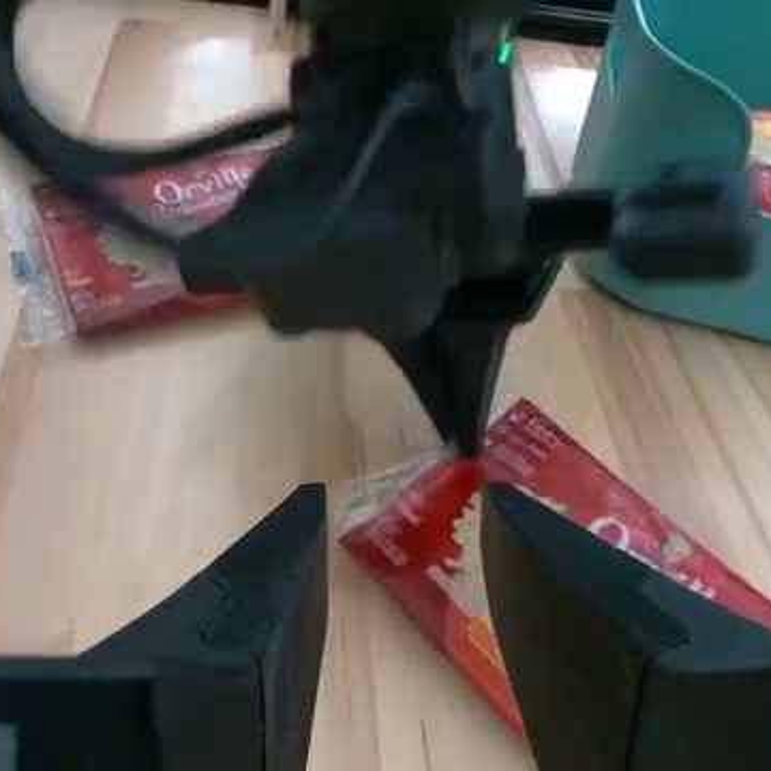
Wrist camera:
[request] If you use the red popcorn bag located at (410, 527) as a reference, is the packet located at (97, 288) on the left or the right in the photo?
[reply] left
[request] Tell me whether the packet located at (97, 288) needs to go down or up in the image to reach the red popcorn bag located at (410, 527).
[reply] down
